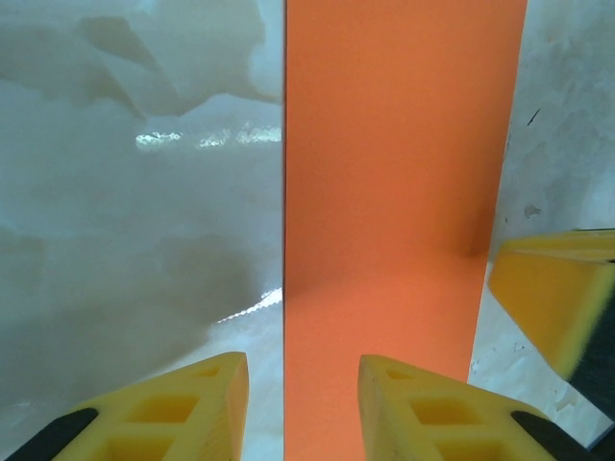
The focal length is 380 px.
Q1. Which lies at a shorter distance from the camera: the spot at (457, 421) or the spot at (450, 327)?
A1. The spot at (457, 421).

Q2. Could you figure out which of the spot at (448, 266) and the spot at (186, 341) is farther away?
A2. The spot at (448, 266) lies farther out.

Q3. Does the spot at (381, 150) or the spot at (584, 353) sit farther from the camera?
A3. That's the spot at (381, 150).

